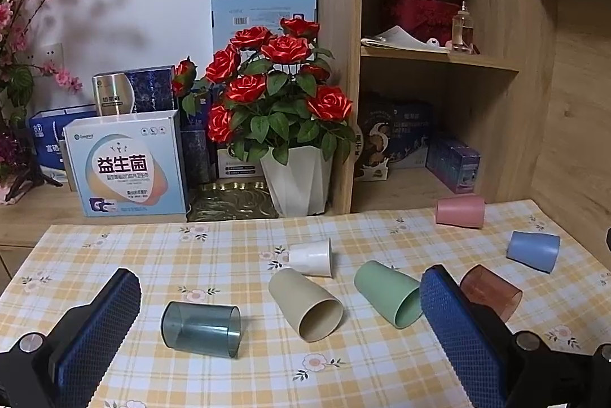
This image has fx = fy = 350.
### From the camera's own point of view, is the light blue box located at column 125, row 159 toward its right or left? Answer in JSON.
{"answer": "left"}

### Assuming the red cup located at column 464, row 211 and the beige cup located at column 291, row 294 were identical in real size, which would cover fewer pixels, the beige cup located at column 291, row 294 or the red cup located at column 464, row 211? Answer in JSON.
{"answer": "the red cup"}

### Is it true that the green cup located at column 388, row 289 is closer to the camera than the red cup located at column 464, row 211? Answer in JSON.
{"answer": "yes"}

### Would the claim that the light blue box located at column 125, row 159 is larger than the green cup located at column 388, row 289 be incorrect for the real objects? Answer in JSON.
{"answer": "no"}

### If you stood where the camera is, facing the same way, which way, left or right, would you turn your head to look straight at the red cup located at column 464, row 211? Answer in JSON.
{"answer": "right"}

### Which side edge of the image does the grey-blue cup located at column 532, row 248 fail to be nearer to than the green cup located at column 388, row 289, left or right? Answer in JSON.
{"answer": "left"}

